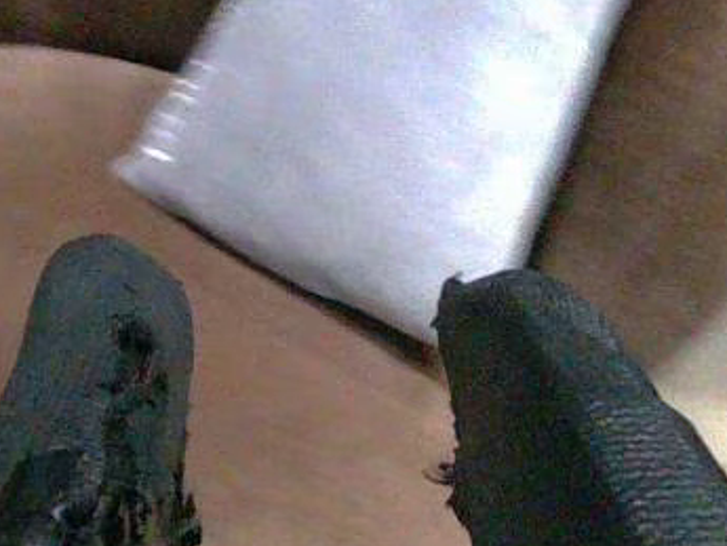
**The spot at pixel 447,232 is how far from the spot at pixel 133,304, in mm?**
Around 418 mm

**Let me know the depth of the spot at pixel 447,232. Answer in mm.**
Around 491 mm

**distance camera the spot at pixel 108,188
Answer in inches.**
Around 22.1 in

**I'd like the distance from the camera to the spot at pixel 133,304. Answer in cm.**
Around 7.9 cm

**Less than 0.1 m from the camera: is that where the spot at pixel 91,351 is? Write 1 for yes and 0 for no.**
1

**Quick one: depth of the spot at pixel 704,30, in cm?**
Around 53.5 cm

